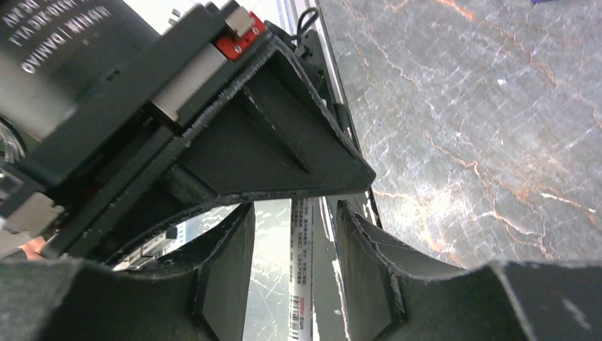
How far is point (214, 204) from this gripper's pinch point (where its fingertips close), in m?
0.050

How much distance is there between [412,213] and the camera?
12.64 inches

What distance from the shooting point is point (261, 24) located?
107 mm

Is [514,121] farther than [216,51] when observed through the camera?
Yes

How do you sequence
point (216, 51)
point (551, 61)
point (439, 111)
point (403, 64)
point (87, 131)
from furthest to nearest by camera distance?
point (403, 64) → point (439, 111) → point (551, 61) → point (216, 51) → point (87, 131)

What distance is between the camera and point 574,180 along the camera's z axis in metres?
0.234

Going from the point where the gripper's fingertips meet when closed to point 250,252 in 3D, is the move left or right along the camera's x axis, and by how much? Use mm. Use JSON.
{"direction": "left", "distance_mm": 19}

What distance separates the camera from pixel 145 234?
98 mm

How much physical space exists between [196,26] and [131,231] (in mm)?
69

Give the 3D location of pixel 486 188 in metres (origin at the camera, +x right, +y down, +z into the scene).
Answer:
(0.169, 0.015, 0.275)

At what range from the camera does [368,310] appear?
8.4 centimetres

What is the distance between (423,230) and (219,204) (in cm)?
25.6

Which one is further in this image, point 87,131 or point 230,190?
point 230,190

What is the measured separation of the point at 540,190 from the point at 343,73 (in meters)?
0.273

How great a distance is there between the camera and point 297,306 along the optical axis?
131 mm

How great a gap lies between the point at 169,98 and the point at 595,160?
0.294 metres

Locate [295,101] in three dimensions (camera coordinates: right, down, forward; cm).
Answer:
(-0.2, -3.0, 13.0)

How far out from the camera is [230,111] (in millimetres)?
117

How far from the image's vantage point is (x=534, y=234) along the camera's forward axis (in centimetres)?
24.4

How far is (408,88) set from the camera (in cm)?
35.2

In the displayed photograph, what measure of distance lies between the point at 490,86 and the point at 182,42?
0.971ft

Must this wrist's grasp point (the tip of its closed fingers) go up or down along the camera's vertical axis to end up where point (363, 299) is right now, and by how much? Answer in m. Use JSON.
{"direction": "down", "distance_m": 0.021}

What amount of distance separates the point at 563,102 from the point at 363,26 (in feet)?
0.849

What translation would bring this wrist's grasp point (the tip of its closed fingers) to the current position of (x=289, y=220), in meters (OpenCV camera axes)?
(-0.013, 0.054, 0.297)

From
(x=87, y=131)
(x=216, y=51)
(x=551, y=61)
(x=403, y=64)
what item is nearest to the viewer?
(x=87, y=131)

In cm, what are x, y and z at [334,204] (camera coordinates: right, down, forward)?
(4.5, 4.3, 39.4)
